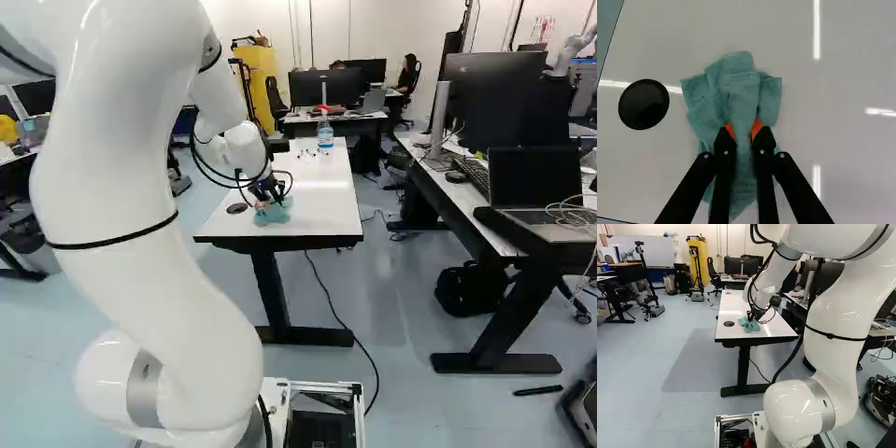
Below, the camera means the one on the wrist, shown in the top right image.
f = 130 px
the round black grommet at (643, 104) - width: 93 millimetres
